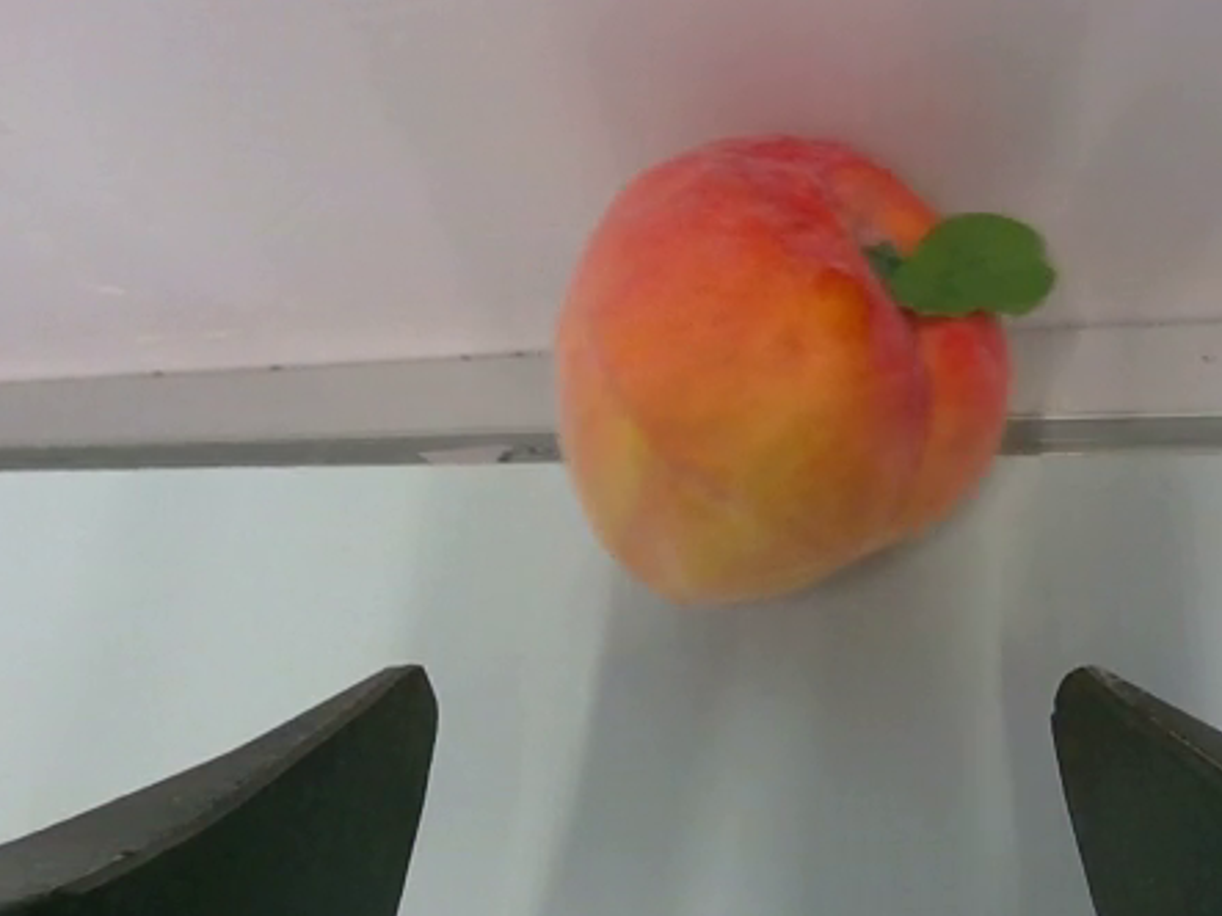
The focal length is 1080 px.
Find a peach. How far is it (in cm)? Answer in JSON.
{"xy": [770, 426], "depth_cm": 14.0}
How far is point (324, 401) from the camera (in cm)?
26.2
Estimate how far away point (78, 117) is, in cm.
19.2
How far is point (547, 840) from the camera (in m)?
0.20
